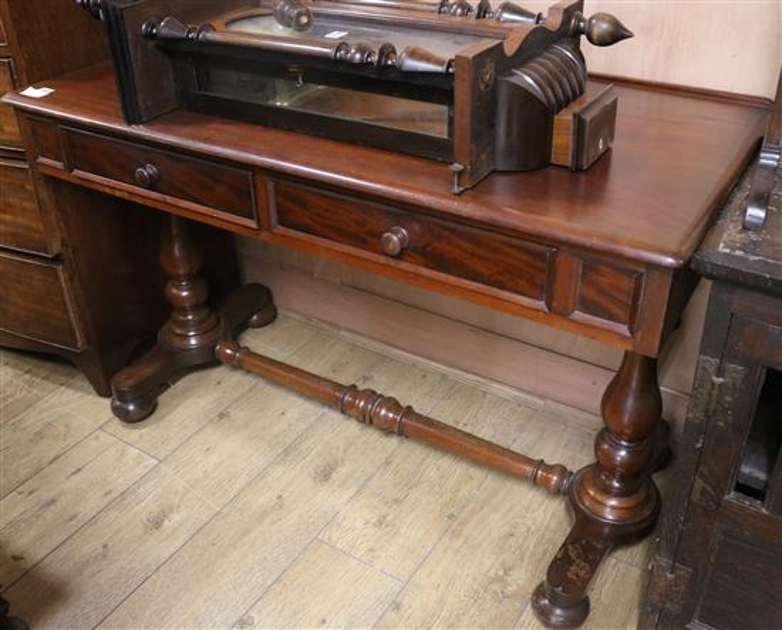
distance from the turned spindle at <397, 418> to the mahogany table top at <546, 201>	0.71 meters
